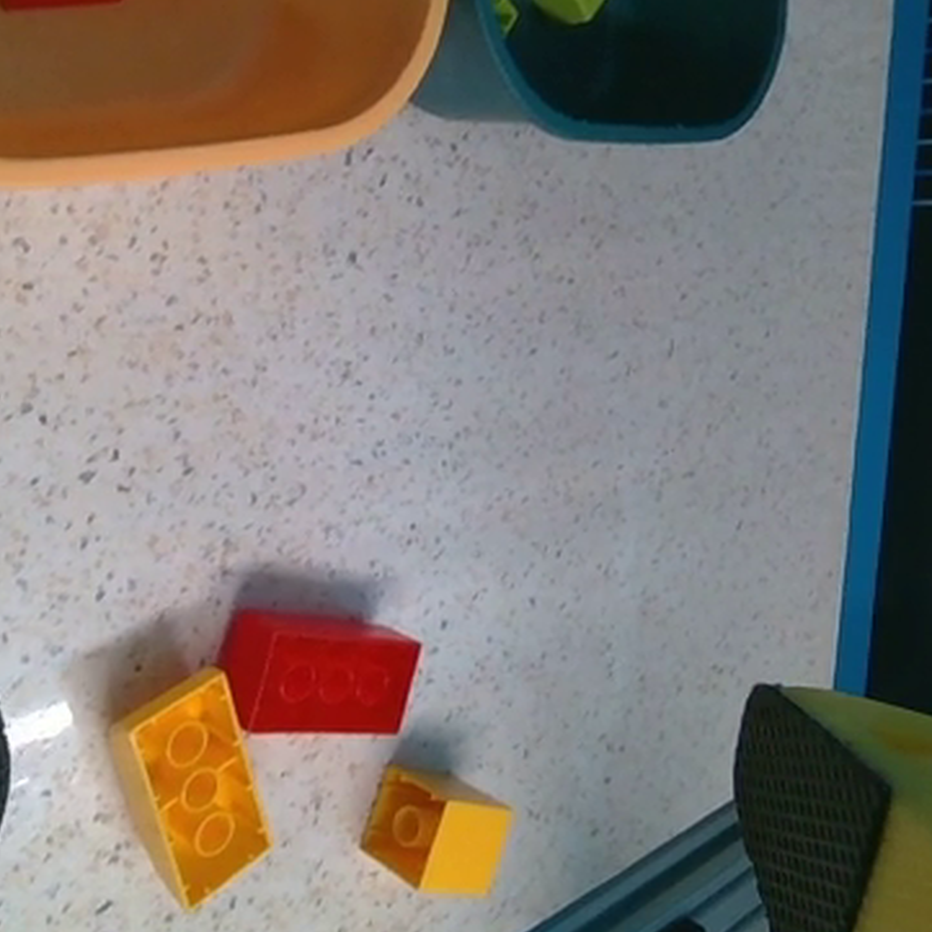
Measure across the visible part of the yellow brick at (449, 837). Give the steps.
True span ≈ 4.7 cm
Edges: (373, 813), (499, 853)
Span in pixels = √((499 − 373)² + (853 − 813)²) = 132 px
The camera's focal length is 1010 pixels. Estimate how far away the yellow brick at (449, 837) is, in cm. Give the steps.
Depth = focal length × true span ÷ span in pixels = 1010 × 4.7 ÷ 132 = 36.0 cm
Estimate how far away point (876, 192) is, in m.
0.569
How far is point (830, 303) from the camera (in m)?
0.547
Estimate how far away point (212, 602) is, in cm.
30.7
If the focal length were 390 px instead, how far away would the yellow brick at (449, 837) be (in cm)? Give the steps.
Depth = focal length × true span ÷ span in pixels = 390 × 4.7 ÷ 132 = 13.9 cm
